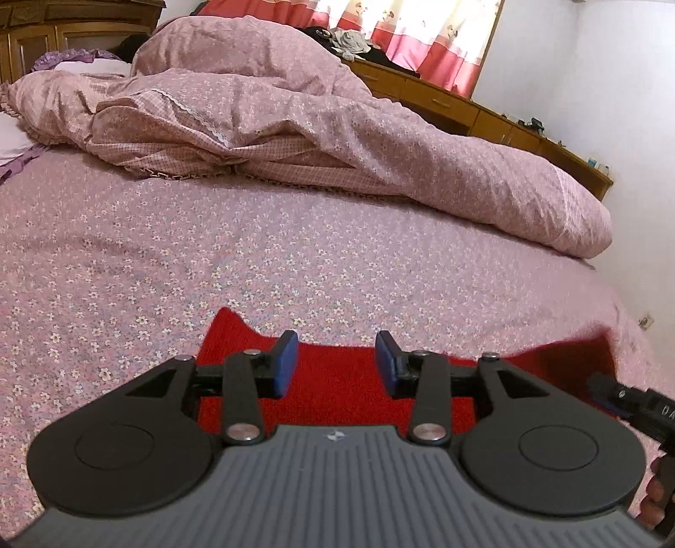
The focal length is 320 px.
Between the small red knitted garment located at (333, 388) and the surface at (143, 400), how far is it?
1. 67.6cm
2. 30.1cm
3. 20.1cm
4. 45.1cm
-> 3
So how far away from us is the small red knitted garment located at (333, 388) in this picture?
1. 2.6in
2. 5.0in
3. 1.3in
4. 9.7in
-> 4
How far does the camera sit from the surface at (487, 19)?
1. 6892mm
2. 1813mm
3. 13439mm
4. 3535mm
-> 2
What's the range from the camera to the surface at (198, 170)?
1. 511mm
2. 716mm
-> 1
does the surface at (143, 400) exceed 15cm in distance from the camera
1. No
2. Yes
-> 1
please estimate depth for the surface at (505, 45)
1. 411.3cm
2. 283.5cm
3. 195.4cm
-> 3
